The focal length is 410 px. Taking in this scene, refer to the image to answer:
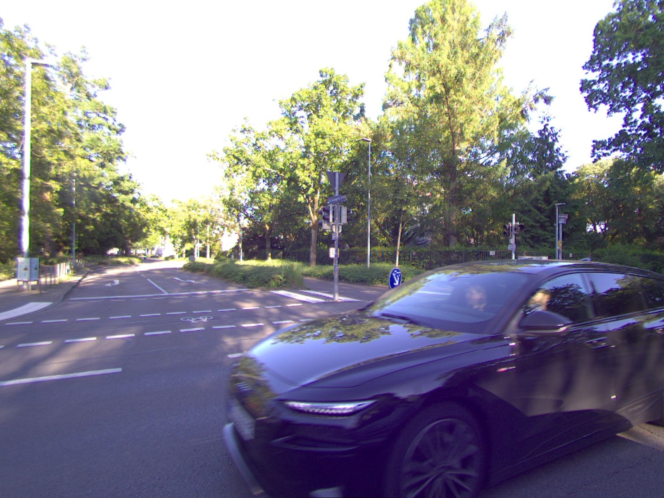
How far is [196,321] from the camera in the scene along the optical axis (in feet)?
32.3

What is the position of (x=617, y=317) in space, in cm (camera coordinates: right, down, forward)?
(212, 49, 294)

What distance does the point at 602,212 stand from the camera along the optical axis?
44647 mm

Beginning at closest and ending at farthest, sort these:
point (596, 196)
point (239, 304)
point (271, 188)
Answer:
point (239, 304), point (271, 188), point (596, 196)

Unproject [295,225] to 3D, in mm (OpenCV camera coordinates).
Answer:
(-4388, -2683, 50238)

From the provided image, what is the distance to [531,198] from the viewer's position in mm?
28766

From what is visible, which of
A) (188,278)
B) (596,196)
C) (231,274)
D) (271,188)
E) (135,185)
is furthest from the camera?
(135,185)

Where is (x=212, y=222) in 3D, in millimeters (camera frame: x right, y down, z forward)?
(-19228, -4083, 67055)

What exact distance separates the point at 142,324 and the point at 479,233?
4811cm

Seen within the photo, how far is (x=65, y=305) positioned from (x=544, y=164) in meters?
29.9

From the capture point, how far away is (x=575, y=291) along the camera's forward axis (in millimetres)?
3238

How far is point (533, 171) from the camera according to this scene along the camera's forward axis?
24.7 meters

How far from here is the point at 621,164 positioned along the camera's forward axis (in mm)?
22142

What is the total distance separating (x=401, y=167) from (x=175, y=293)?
46.4 ft

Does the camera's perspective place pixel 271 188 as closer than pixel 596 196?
Yes

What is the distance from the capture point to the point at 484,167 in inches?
987

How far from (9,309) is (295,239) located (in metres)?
36.7

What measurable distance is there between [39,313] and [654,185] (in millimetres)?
51653

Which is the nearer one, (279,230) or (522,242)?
(522,242)

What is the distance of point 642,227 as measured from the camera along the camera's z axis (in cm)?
4604

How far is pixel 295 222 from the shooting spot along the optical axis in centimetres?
5030

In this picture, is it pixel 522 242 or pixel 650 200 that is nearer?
pixel 522 242

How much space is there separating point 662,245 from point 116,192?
5614 centimetres
